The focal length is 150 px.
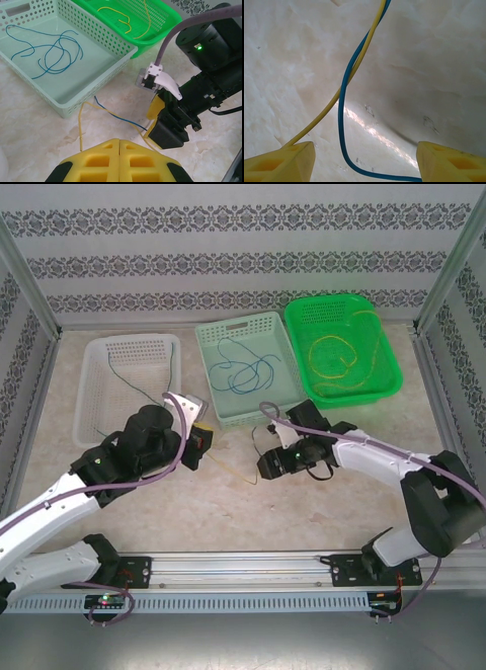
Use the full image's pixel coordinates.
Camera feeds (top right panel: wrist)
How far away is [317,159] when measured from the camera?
0.169 m

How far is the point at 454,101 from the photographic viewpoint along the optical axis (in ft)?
0.359

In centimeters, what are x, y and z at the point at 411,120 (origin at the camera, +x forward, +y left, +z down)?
(12.3, -3.9, 2.3)

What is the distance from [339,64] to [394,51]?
55 millimetres

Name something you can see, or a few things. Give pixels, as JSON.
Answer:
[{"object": "thin blue wire", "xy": [341, 113]}, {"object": "thin yellow wire", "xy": [331, 101]}]

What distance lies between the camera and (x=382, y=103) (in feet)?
0.435

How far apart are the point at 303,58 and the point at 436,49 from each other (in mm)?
136

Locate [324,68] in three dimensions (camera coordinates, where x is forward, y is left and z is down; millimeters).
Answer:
(156, 42, -25)

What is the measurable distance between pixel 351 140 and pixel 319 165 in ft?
0.184

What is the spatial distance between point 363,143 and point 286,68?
0.129 metres

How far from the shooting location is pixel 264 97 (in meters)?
0.202

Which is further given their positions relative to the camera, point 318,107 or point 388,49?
point 318,107

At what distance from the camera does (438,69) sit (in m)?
0.112

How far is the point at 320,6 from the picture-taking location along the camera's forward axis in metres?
0.153

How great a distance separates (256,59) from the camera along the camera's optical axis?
0.203 meters

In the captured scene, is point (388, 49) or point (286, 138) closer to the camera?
point (388, 49)

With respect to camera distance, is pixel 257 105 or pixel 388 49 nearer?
pixel 388 49

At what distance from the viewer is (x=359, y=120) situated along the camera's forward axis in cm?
14.3
